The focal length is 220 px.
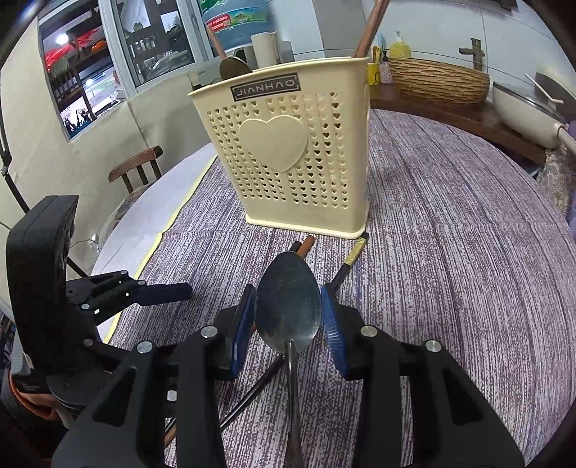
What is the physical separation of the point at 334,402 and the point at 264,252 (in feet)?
0.481

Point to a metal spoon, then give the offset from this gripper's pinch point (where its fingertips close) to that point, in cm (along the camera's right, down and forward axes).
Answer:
[288, 309], offset (-0.1, 0.5, -1.4)

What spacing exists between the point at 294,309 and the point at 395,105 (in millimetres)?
677

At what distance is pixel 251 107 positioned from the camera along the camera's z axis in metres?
0.139

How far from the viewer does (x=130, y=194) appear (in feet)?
2.313

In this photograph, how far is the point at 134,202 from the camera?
0.634 m

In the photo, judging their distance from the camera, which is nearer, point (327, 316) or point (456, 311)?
point (327, 316)

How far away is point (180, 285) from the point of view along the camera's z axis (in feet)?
0.594

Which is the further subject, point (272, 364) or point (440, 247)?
point (440, 247)

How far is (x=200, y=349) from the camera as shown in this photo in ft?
0.214

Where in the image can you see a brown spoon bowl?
[234, 66]

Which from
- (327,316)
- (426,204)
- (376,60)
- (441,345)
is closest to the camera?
(441,345)

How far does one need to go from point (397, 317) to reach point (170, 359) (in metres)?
0.146

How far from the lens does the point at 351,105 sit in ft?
0.373

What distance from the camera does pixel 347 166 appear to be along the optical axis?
0.149 meters

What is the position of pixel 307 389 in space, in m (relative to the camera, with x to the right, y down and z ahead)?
(0.013, 0.103, 0.119)

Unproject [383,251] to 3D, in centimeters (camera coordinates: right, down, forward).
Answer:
(8.6, 1.6, 18.4)

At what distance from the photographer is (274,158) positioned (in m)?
0.167

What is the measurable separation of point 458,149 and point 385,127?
154 millimetres
